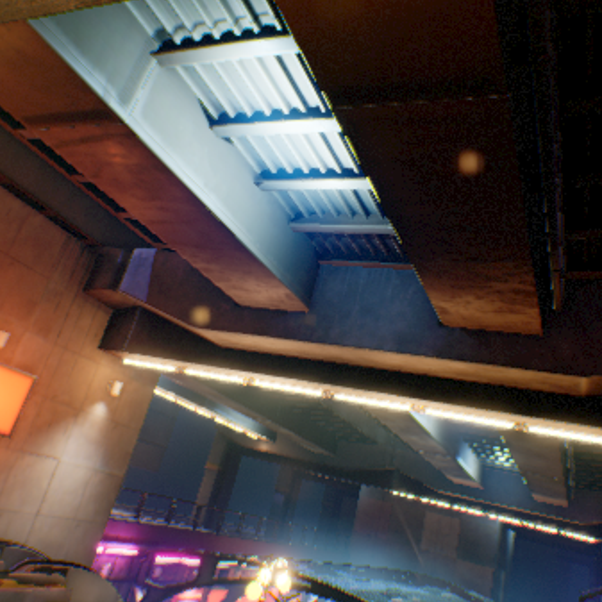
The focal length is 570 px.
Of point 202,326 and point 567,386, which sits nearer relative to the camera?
point 567,386

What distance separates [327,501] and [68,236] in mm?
63229

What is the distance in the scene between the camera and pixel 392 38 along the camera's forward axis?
5.56 m

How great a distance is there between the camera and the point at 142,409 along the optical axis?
2061 cm

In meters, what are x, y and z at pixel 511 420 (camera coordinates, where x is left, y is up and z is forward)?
(-4.89, -2.70, 13.40)

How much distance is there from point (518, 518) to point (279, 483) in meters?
28.1

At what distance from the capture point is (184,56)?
8.47m

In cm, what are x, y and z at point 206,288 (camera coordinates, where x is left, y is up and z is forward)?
(259, 41, 1585)

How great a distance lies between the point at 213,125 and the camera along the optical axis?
1006 centimetres

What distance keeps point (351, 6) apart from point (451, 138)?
218cm

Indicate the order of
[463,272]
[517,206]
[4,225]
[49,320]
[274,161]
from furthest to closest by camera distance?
[49,320] → [4,225] → [274,161] → [463,272] → [517,206]

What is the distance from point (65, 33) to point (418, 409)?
11671 millimetres

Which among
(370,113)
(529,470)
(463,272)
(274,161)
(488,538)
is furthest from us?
(488,538)

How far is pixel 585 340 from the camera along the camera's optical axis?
11.4 m

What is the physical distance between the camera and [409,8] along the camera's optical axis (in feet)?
16.9

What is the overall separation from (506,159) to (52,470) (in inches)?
626

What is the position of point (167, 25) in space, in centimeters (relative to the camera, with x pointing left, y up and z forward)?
(201, 416, 831)

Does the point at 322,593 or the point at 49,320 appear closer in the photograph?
the point at 49,320

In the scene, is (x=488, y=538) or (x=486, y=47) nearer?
(x=486, y=47)

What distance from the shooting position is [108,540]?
25837 millimetres

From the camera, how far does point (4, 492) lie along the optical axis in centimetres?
1616

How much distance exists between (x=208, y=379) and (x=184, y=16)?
23528 mm

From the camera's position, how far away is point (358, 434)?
4333 centimetres
